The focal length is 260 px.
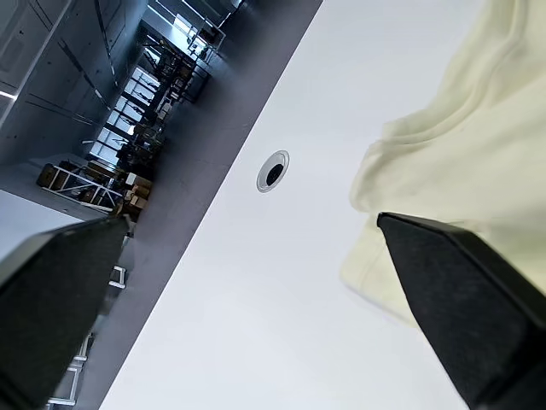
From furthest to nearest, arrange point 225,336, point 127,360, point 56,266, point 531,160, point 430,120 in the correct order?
1. point 127,360
2. point 225,336
3. point 430,120
4. point 531,160
5. point 56,266

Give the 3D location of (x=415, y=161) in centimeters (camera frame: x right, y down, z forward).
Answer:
(10.8, -4.2, 19.5)

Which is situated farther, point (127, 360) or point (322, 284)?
point (127, 360)

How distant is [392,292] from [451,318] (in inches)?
4.55

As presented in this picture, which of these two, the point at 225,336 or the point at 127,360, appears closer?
the point at 225,336

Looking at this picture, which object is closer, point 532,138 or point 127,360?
point 532,138

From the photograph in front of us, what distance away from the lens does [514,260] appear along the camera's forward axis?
13.1 centimetres

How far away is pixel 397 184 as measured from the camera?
0.663 ft

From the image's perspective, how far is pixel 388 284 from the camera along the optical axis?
17.4 centimetres

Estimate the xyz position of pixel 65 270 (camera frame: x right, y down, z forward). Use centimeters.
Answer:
(-5.3, 1.4, 6.6)

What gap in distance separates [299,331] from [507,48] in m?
0.255

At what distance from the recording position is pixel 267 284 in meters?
0.273

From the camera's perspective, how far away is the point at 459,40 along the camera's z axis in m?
0.208

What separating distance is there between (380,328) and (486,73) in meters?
0.187

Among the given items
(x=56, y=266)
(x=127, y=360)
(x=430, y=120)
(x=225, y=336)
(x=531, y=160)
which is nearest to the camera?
(x=56, y=266)

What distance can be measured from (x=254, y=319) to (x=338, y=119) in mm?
240

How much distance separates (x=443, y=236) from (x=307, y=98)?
1.164ft

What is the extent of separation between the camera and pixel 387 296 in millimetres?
171

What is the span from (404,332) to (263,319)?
0.137 meters

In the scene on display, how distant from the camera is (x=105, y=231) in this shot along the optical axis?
0.082m

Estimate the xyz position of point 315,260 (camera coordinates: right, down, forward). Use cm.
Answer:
(3.9, 4.0, 23.5)

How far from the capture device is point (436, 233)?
0.066 meters

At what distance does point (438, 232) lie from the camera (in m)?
0.065
